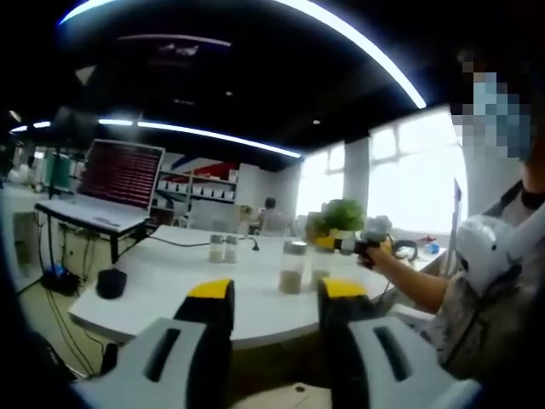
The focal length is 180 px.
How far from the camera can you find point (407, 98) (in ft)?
6.170

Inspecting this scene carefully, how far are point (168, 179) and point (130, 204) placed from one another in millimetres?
5100

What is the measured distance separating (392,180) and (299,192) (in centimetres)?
280.8

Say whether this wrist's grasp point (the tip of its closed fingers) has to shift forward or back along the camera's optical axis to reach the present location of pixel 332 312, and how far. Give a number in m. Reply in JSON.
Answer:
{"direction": "back", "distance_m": 0.054}

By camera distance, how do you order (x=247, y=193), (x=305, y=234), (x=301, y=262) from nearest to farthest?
(x=301, y=262) < (x=305, y=234) < (x=247, y=193)

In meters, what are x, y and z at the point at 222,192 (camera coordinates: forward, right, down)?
(5.234, -1.655, -0.280)

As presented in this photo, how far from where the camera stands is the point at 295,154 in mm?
4528

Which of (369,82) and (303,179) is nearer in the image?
(369,82)

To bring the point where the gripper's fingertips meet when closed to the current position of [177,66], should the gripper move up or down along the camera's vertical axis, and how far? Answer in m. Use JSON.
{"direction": "up", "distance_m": 0.547}

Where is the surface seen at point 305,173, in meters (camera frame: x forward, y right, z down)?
(4.791, 0.772, -0.789)

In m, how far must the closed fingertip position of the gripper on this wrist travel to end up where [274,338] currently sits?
0.186

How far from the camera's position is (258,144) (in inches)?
160.40

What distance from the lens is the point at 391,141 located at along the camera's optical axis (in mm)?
2446

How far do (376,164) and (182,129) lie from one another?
3.973m

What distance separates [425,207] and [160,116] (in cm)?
547.3

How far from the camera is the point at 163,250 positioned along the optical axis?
0.547 meters

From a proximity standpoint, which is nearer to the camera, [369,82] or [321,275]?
[321,275]

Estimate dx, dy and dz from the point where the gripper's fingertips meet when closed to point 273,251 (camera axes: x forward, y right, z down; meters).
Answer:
(0.747, -0.014, 0.199)

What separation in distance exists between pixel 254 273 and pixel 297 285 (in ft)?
0.547

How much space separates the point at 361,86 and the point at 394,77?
2.695 feet

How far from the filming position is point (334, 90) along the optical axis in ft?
7.619

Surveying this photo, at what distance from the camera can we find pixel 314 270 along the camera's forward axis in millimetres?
424

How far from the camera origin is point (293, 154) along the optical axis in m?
4.518

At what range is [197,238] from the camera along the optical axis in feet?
3.032

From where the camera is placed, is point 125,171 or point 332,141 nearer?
point 125,171

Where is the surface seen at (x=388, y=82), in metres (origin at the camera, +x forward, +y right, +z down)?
(1.737, 1.605, -1.724)

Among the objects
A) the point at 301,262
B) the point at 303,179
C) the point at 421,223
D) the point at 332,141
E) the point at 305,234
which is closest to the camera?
the point at 301,262
